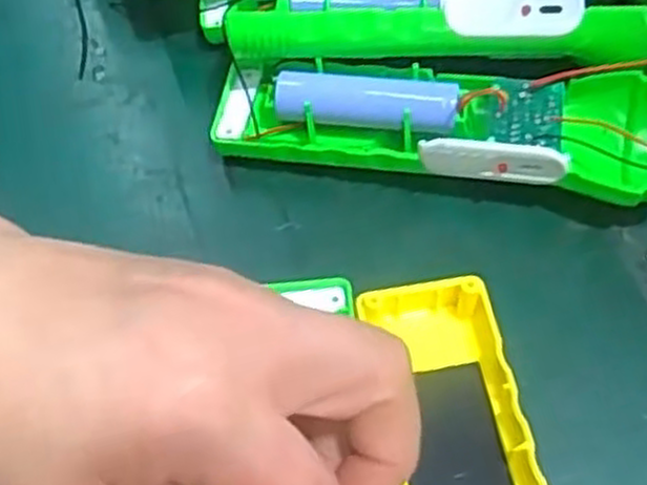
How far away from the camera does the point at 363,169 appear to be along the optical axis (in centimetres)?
30.9

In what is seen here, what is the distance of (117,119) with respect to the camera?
0.333 meters

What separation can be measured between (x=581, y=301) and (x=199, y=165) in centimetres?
15.0

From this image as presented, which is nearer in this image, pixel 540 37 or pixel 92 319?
pixel 92 319

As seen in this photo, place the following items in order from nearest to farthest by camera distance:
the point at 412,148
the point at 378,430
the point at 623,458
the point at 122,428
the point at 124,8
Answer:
the point at 122,428, the point at 378,430, the point at 623,458, the point at 412,148, the point at 124,8

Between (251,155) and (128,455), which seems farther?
(251,155)

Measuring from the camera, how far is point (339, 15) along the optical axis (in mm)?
291

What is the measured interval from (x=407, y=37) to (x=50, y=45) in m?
0.157

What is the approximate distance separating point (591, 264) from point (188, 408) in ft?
0.589

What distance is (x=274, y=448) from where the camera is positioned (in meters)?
0.174

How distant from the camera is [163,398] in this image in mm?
166

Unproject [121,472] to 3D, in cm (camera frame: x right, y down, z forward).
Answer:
(-4.2, 4.7, 17.0)

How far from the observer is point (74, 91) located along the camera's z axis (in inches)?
13.50

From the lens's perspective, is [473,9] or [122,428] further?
[473,9]

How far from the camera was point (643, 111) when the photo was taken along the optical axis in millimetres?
307

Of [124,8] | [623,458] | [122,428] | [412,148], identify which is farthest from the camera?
[124,8]

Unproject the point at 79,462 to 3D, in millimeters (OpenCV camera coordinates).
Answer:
(-50, 45, 168)

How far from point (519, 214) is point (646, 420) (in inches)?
3.31

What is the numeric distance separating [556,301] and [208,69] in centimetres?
16.8

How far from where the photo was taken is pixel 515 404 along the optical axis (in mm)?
251

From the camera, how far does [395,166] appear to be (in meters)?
0.301

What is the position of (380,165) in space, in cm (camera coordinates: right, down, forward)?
(2.1, -2.8, 30.1)
